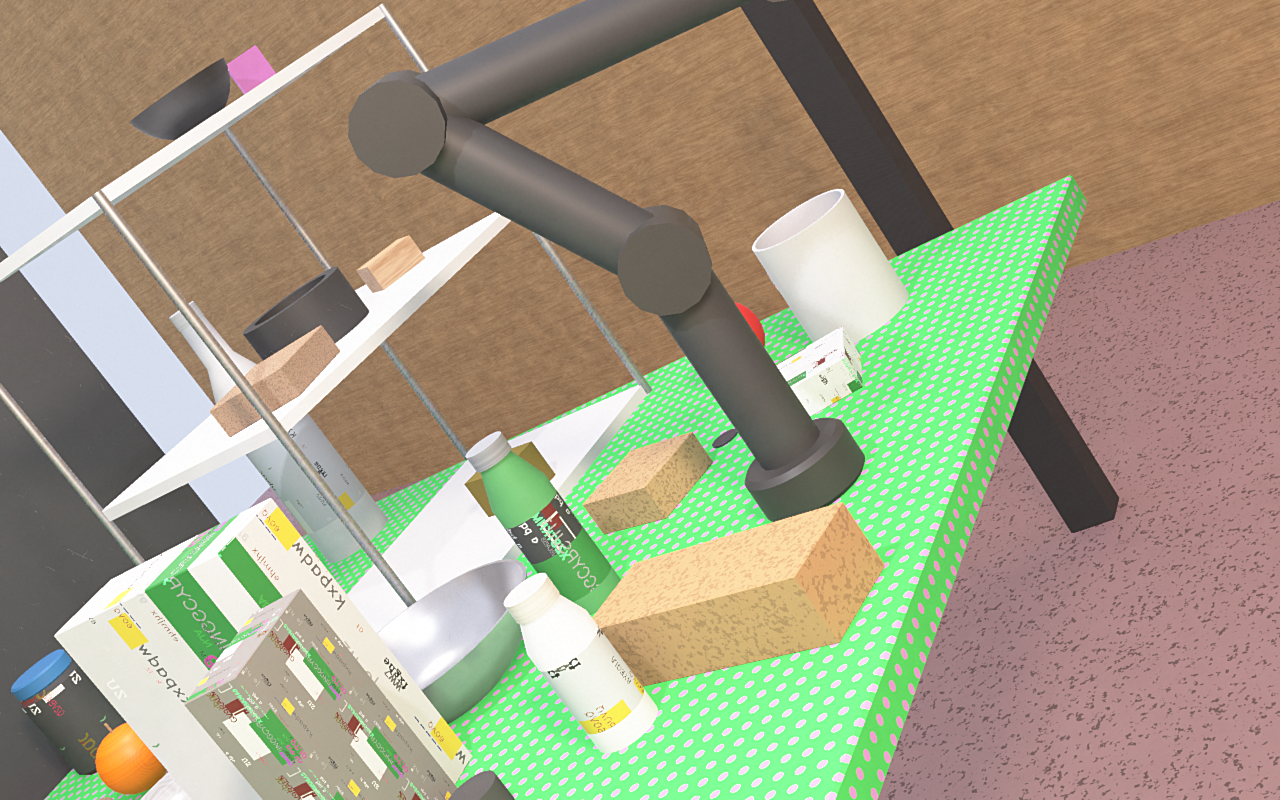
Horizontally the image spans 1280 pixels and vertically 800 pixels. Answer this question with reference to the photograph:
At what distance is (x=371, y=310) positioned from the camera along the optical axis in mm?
1485

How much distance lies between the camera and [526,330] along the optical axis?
16.739ft

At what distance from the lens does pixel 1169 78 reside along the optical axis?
3.47m

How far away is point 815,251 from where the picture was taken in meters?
1.33

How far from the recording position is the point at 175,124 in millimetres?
1339

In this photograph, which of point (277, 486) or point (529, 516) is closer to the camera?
point (529, 516)

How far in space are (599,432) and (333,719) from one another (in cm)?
61.4

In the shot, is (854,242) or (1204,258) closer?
(854,242)

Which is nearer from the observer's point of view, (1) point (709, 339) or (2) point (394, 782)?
(2) point (394, 782)

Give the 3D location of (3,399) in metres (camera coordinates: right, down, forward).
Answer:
(-0.521, 0.000, 1.376)

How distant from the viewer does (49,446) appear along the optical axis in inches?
54.77

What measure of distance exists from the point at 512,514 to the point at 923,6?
9.152ft

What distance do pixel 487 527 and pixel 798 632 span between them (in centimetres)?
59.5

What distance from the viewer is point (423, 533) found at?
1.60m

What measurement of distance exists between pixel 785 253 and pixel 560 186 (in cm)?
32.9

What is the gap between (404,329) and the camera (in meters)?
5.44

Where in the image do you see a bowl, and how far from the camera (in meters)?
(187, 104), 1.330 meters

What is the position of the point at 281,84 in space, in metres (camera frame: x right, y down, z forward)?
(-0.292, -0.257, 1.369)

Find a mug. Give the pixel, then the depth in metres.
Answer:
[830,268], 1.336 metres
